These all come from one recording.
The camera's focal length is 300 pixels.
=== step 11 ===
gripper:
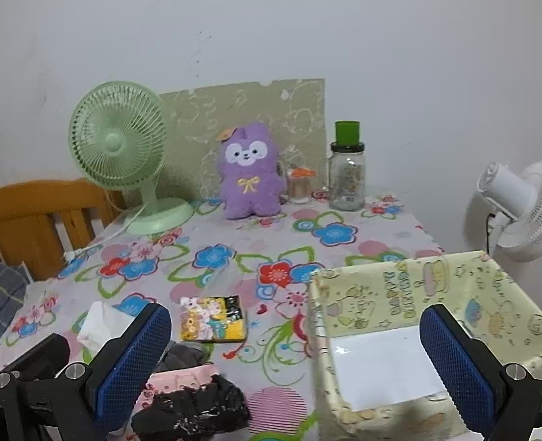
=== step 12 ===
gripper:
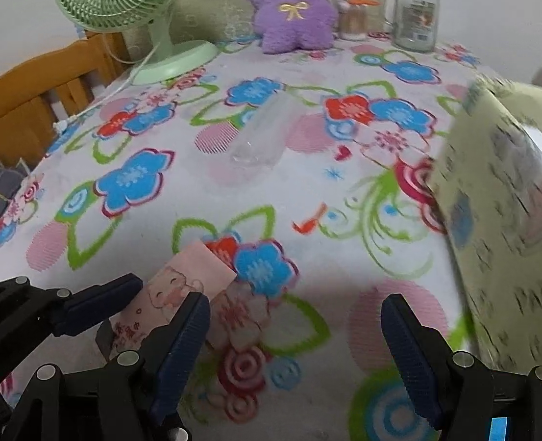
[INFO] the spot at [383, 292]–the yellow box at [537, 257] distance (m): 0.09
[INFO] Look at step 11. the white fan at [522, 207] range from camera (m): 0.56
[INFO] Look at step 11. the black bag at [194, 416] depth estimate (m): 0.21
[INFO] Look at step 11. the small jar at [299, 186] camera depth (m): 0.67
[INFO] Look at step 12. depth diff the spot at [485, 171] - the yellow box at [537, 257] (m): 0.04
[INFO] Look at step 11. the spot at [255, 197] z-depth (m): 0.63
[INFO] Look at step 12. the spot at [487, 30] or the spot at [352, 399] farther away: spot at [487, 30]
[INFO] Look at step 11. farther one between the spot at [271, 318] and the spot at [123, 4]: spot at [123, 4]
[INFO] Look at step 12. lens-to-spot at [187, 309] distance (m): 0.10
